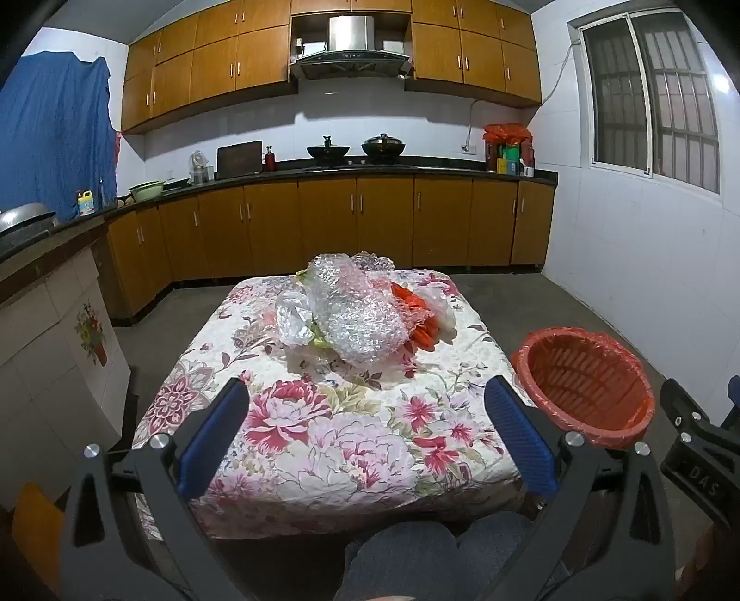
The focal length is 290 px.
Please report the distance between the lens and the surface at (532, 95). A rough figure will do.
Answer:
61 inches
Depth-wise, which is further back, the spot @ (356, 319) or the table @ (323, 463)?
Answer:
the spot @ (356, 319)
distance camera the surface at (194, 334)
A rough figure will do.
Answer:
54 inches
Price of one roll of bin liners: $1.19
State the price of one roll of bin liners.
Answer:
$1.19
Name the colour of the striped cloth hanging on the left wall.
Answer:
It's plain blue, not striped.
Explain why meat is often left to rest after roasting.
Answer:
Resting lets the juices settle back through the meat, so less runs out when it is cut.
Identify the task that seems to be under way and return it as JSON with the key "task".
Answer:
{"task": "clearing crumpled plastic bags and wrapping off the table"}
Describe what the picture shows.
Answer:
A kitchen with wooden cabinets and a dark countertop surrounds a table with a floral cloth, on which crumpled plastic is piled, with a red basket-like bin beside it and gripper jaws in the foreground.
